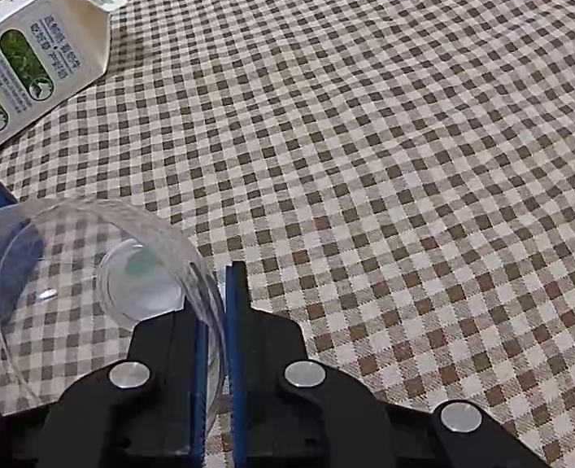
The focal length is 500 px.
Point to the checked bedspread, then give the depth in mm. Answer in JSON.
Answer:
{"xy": [506, 99], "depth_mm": 232}

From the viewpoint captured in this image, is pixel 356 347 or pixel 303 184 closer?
pixel 356 347

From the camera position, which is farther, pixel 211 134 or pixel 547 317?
pixel 211 134

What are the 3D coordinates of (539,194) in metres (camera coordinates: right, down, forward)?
(0.112, -0.013, 0.201)

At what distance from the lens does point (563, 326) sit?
169 millimetres

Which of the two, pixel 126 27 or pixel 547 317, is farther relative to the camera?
pixel 126 27

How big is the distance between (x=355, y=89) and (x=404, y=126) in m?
0.039

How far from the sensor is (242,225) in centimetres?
22.7

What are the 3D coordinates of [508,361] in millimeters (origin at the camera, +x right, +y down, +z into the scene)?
(82, 49, 169)

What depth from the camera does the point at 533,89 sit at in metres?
0.232

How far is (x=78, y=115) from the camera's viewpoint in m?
0.292

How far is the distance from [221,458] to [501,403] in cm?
10.1

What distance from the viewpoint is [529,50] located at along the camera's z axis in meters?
0.246

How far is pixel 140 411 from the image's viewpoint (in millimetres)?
77

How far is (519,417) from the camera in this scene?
15.7 centimetres

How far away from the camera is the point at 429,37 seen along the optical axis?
0.270 metres

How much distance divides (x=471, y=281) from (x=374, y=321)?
1.64 inches

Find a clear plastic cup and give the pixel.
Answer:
(67, 295)

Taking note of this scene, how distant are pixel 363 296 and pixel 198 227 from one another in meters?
0.084
